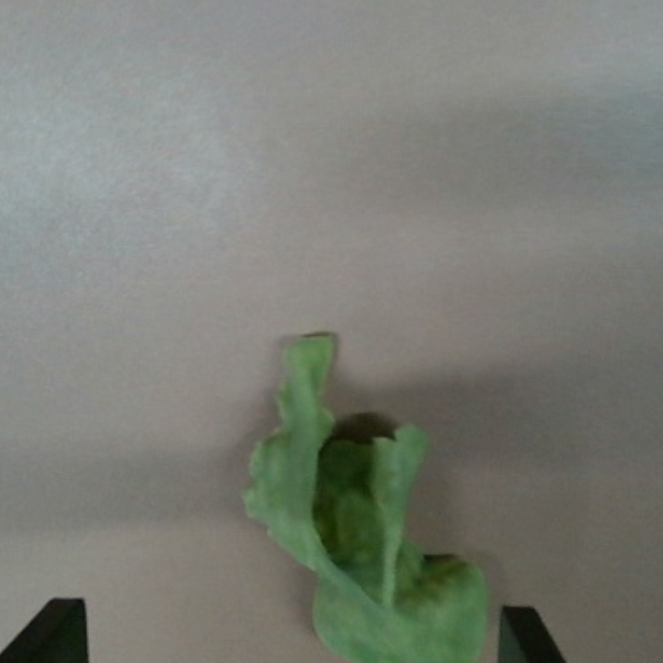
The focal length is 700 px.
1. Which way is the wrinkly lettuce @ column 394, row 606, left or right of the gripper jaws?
That's right.
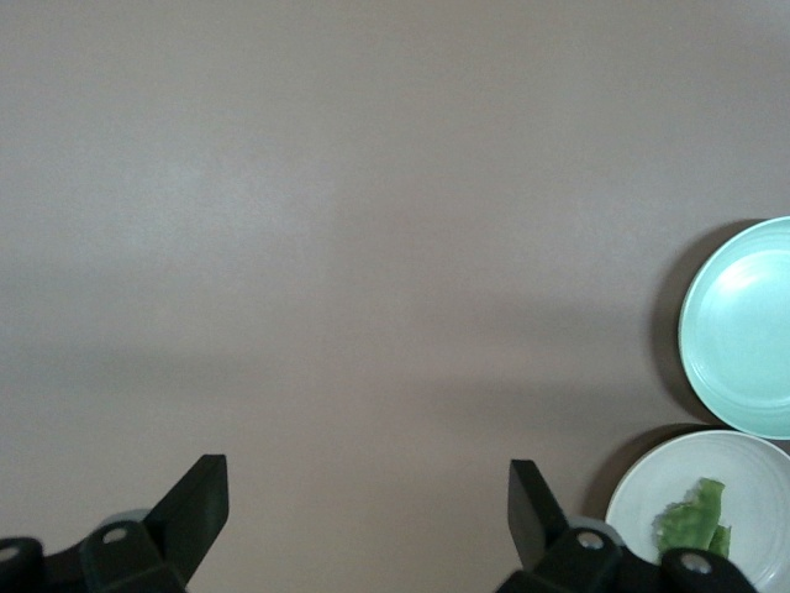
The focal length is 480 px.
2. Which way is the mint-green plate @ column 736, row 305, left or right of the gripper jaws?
That's right.
